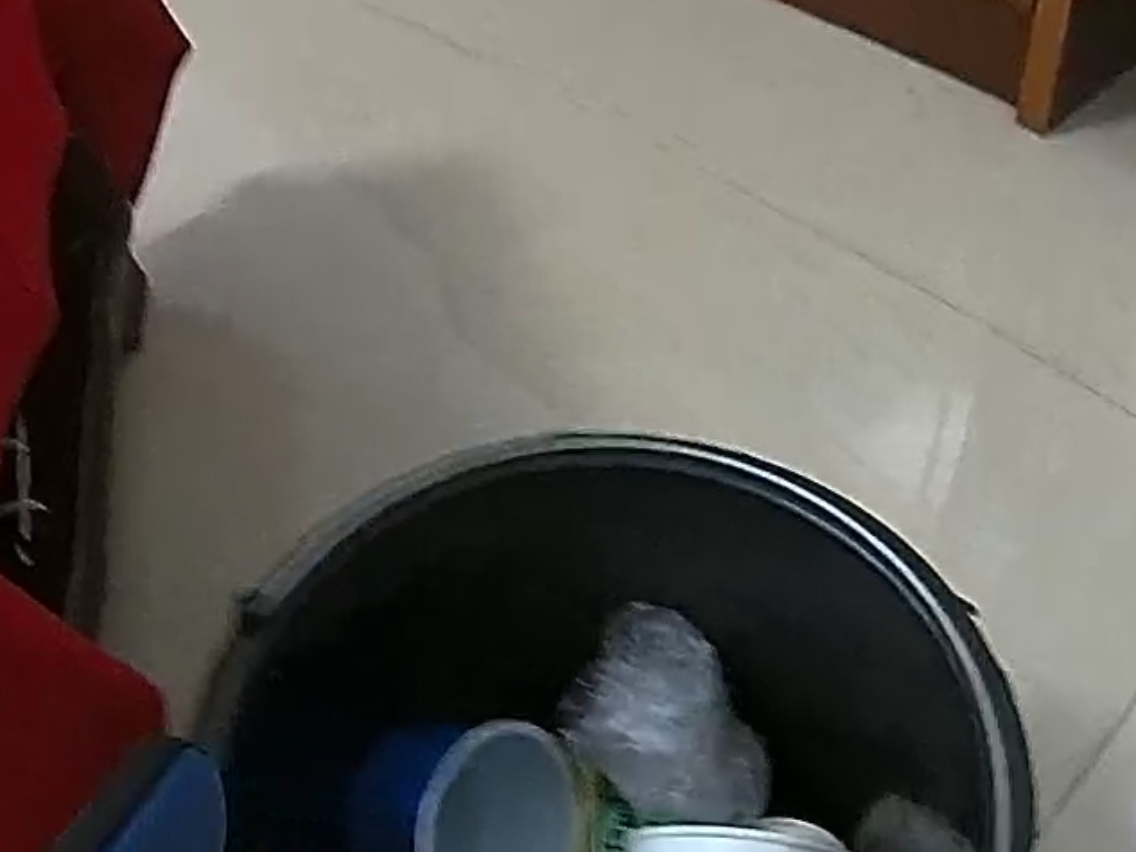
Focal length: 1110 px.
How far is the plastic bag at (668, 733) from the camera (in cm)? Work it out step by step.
True span ≈ 6.0 cm
Endpoints: (614, 788), (723, 678)
Span in pixels = √((723 − 614)² + (788 − 678)²) = 155 px
Distance = focal length × true span / span in pixels = 1110 × 6.0 / 155 = 43.0 cm
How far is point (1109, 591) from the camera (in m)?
0.610
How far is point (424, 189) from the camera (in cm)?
86.9
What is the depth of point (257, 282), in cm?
79.7
